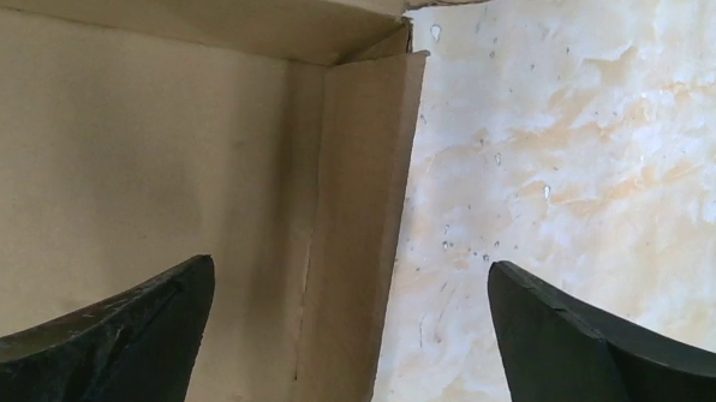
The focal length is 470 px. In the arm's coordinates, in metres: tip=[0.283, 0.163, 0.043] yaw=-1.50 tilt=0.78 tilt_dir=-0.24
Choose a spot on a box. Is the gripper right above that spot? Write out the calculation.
Box: pixel (196, 87)
Spot straight below the gripper: (346, 275)
Error right in the image ≈ -0.043 m
Error up in the image ≈ 0.059 m
Image right, in the arm's axes = (cos(yaw), sin(yaw)) = (cos(-1.50), sin(-1.50)) = (0.071, -0.997)
Image up, in the arm's axes = (-sin(yaw), cos(yaw)) = (0.997, 0.071)
Move = error right · image right + error up · image up = -0.043 · (0.071, -0.997) + 0.059 · (0.997, 0.071) = (0.056, 0.047) m
Target = tip + move = (0.283, 0.163) + (0.056, 0.047) = (0.339, 0.210) m
Distance to move = √(0.056² + 0.047²) = 0.073 m
Lined up (within 0.02 m)? 0.073 ≥ 0.02, so no
